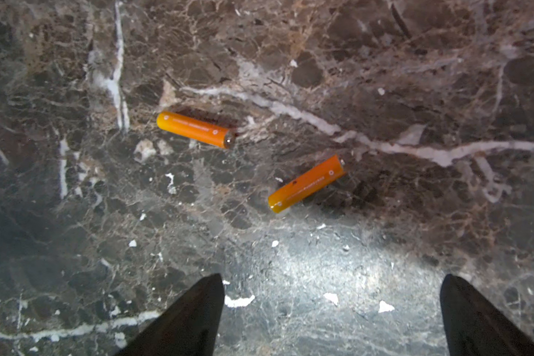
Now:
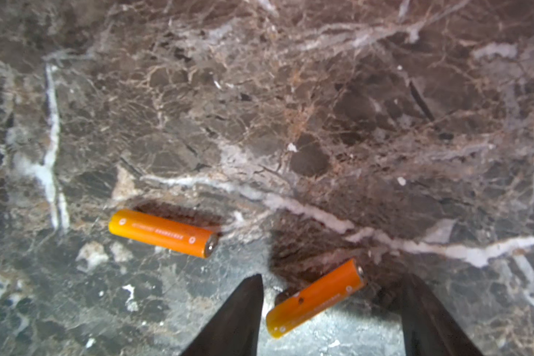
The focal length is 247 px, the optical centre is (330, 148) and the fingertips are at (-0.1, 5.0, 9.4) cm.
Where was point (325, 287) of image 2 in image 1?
[313, 172]
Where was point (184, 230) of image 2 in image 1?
[209, 125]
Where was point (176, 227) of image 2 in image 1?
[204, 123]
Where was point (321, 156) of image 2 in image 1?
[316, 71]
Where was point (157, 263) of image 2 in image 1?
[190, 157]
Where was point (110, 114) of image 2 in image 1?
[159, 38]
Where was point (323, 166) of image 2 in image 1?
[317, 79]
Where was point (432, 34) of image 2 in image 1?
out of view
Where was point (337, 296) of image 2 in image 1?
[322, 179]
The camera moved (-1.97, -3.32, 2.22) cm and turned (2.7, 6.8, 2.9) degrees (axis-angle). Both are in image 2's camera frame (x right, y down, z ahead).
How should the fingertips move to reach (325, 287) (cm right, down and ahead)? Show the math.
Same point in image 1: (313, 172)
Lens distortion: small
Corrected for the turn = (313, 172) rotated by (-2.7, -6.8, -2.9) degrees = (285, 186)
Disparity in y = 186 - 287 = -101 px
Pixels from centre = 186 - 148 = 38 px
Depth = (focal length · move down - pixels from centre · move ahead) / disparity = (247 · (-3.32) - 38 · 2.22) / (-101) = (-820.04 - 84.36) / (-101) = -904.4 / (-101) = 9.0 cm
Right of the camera ≈ -0.2 cm
Down from the camera ≈ 4.7 cm
Offset = (right, down, depth) - fingertips = (-0.2, 4.7, 9.0) - (-0.1, 5.0, 9.4) = (-0.1, -0.3, -0.4) cm
Between the fingers? yes
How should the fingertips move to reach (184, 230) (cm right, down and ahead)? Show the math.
Same point in image 1: (209, 125)
Lens distortion: small, but non-square pixels can throw off triangulation
Depth ≈ 10.2 cm
Right of the camera ≈ -6.0 cm
Down from the camera ≈ 3.1 cm
Offset = (right, down, depth) - fingertips = (-6.0, 3.1, 10.2) - (-0.1, 5.0, 9.4) = (-5.9, -1.9, 0.8) cm
Between the fingers? no
